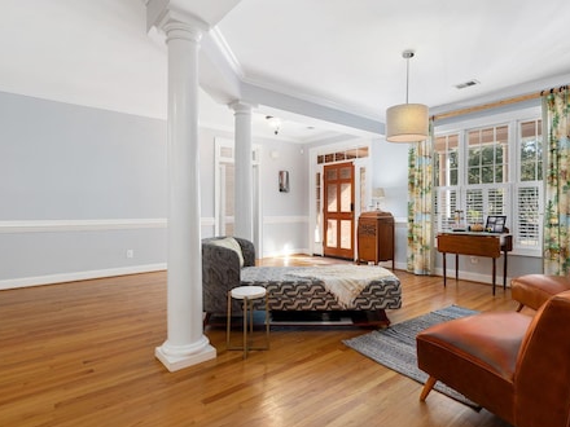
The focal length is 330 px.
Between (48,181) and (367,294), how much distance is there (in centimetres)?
458

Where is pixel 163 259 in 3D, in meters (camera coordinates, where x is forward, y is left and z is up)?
(5.81, 2.05, -0.79)

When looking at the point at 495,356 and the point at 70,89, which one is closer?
the point at 495,356

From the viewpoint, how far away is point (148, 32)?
2700mm

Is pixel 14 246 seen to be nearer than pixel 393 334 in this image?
No

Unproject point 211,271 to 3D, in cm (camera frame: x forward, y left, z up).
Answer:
(295, 63, -51)

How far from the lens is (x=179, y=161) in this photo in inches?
95.2

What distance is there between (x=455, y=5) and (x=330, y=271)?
8.29 ft

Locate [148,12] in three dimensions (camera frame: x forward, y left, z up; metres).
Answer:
(2.63, 1.04, 1.55)

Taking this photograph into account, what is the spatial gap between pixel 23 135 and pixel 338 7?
4.42m

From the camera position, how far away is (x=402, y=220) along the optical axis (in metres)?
5.62

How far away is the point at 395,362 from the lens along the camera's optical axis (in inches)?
92.2

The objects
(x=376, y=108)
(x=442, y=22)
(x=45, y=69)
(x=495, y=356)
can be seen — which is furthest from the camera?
(x=376, y=108)

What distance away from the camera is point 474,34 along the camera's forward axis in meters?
2.90

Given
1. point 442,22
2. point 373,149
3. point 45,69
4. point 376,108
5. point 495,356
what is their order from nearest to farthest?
point 495,356 → point 442,22 → point 45,69 → point 376,108 → point 373,149

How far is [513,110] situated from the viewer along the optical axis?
4230 millimetres

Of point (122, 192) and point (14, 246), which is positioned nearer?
point (14, 246)

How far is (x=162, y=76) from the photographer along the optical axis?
4163mm

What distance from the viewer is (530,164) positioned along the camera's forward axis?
414 cm

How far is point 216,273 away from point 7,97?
12.9 feet

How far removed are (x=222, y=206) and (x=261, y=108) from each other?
2510 millimetres

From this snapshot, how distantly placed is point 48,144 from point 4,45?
63.4 inches

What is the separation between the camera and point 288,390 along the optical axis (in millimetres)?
2059
